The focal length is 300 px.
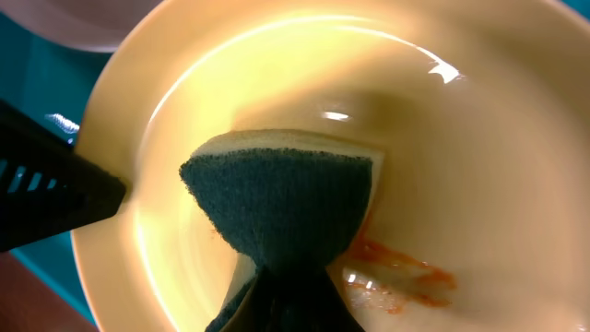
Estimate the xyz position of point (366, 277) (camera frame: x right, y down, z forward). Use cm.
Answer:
(2.6, 3.9, 10.4)

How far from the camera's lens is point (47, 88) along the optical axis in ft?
0.522

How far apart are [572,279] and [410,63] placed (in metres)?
0.078

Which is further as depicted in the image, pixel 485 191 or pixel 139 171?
pixel 139 171

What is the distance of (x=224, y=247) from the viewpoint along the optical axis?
121 millimetres

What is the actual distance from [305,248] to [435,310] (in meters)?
0.054

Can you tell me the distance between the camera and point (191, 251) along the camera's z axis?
12.5 cm

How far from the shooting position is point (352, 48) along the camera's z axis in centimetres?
9.1

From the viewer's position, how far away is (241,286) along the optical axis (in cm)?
11.3

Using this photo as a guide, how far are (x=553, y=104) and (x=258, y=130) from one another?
0.280 feet

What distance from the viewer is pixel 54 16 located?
0.147 m

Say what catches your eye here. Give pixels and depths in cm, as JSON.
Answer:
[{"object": "sponge", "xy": [280, 199], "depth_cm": 8.3}]

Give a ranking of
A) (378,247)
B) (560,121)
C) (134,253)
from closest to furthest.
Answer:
(560,121), (378,247), (134,253)

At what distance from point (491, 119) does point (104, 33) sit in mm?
159

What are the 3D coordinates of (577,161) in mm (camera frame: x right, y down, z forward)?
(76, -1, 79)

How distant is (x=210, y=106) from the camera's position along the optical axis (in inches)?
4.32

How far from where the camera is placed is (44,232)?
105 millimetres

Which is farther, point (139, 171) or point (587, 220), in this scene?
point (139, 171)
